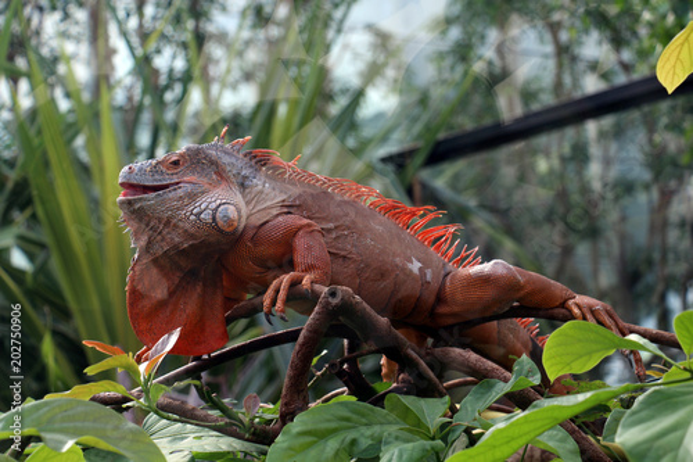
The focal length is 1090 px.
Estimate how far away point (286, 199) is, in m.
1.110
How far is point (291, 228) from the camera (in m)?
1.062
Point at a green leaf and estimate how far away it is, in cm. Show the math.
Pixel: (586, 347)
Edges: (544, 353), (652, 343)
Apparent size = √((652 − 544)² + (353 − 343)²) = 108 px
True size ≈ 7.5 cm
Depth = focal length × true size ÷ apparent size = 1090 × 7.5 ÷ 108 = 75.7 cm
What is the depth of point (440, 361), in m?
0.950
